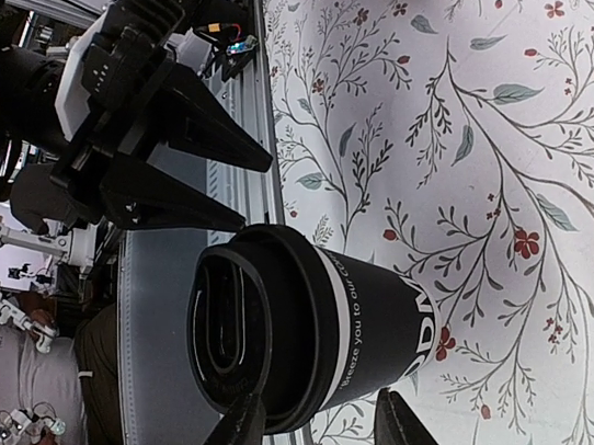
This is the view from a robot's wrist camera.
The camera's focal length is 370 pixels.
The distance separating the surface at (261, 367) and the surface at (577, 175) is roughly seventeen centimetres.
Seen from the camera, the surface at (15, 187) lies at a depth of two hundred eighteen centimetres.
Looking through the camera, the surface at (577, 175) is about fifteen centimetres away.
The real-world distance between the surface at (304, 71) and the surface at (15, 187) is approximately two hundred seventy-five centimetres.
